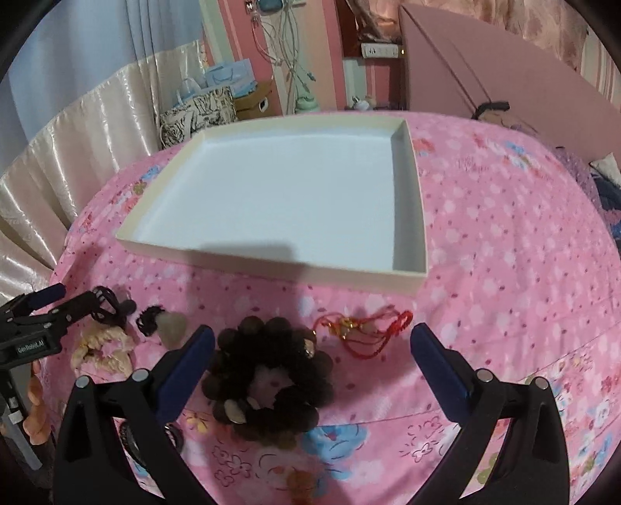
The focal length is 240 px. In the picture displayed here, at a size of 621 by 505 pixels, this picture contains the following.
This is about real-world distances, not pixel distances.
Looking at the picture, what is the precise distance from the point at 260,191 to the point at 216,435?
244mm

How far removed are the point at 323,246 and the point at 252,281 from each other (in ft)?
0.22

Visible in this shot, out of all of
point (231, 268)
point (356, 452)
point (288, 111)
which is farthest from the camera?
point (288, 111)

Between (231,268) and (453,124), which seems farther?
(453,124)

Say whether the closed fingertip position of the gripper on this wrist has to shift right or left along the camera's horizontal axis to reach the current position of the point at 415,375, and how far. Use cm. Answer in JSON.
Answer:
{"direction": "right", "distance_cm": 6.9}

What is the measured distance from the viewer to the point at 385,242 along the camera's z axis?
20.0cm

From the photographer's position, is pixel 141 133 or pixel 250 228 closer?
pixel 250 228

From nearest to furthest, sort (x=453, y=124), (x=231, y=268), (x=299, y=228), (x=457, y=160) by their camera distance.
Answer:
(x=231, y=268)
(x=299, y=228)
(x=457, y=160)
(x=453, y=124)

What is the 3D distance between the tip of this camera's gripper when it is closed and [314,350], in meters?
0.03

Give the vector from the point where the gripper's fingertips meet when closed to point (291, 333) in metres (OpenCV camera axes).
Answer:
(-0.014, 0.016, 0.024)

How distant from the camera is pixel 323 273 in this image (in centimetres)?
16.7

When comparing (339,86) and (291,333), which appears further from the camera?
(339,86)

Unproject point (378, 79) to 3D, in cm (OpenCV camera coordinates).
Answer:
(28.2, -73.3, 77.3)

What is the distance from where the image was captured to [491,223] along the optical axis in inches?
7.43

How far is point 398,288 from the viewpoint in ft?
0.53

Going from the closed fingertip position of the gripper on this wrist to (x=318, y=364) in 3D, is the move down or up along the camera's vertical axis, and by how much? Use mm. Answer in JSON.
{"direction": "down", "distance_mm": 32}

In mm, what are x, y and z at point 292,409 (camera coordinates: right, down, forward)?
(-11, 91, 119)

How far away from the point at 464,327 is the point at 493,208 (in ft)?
0.46

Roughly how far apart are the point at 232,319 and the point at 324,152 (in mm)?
229

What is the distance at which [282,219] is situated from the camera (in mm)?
233

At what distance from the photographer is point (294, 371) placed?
0.442 feet

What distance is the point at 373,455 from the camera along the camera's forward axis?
0.355ft

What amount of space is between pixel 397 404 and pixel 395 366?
0.089 feet

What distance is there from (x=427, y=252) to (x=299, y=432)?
14.6 centimetres

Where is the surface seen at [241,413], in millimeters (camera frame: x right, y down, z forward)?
(-44, 99, 121)

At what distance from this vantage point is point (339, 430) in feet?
0.40

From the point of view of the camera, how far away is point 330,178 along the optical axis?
0.26 m
